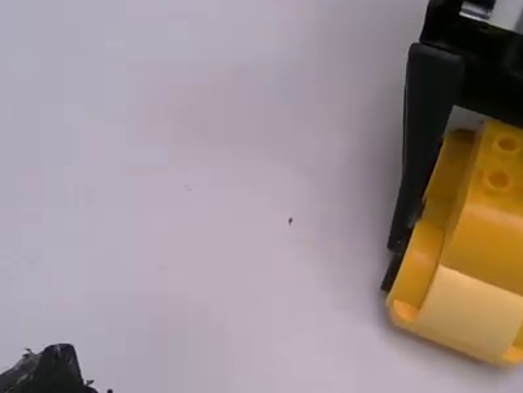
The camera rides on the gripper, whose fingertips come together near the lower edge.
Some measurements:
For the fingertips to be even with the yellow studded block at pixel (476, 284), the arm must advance 6.9 cm.
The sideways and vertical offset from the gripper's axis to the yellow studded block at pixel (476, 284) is 5.0 cm right and 3.0 cm down.
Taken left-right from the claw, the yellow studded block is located 5.0 cm right.
